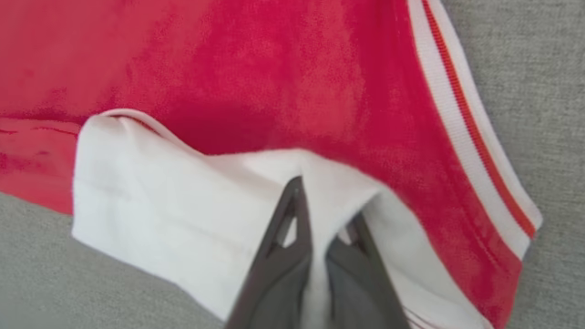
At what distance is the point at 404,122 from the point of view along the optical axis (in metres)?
0.174

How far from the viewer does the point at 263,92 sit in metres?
0.202

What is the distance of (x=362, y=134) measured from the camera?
17.9 cm

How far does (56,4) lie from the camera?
26.4cm

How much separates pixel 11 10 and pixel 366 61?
24.6 cm

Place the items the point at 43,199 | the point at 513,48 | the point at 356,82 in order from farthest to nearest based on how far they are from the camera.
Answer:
the point at 43,199
the point at 356,82
the point at 513,48

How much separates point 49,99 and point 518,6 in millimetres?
257

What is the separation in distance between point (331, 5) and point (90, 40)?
14.8cm

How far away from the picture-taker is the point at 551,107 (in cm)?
15.1

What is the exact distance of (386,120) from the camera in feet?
0.577

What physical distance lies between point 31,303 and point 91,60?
7.53 inches

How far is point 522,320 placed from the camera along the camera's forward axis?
163 millimetres

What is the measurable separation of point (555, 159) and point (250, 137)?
12.3 centimetres

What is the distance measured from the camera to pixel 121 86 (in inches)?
9.53

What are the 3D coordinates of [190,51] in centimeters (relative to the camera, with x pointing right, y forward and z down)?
(-4.9, 21.8, -5.5)

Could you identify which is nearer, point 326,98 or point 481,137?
point 481,137

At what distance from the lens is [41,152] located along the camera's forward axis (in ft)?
0.853

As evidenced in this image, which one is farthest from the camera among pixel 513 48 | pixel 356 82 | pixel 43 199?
pixel 43 199

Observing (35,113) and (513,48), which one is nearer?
(513,48)

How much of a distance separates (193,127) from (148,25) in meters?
0.059

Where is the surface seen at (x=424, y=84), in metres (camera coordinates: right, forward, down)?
(0.050, 0.167, -0.030)

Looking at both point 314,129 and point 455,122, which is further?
point 314,129

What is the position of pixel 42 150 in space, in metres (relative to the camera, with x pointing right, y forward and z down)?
(-0.143, 0.258, -0.008)
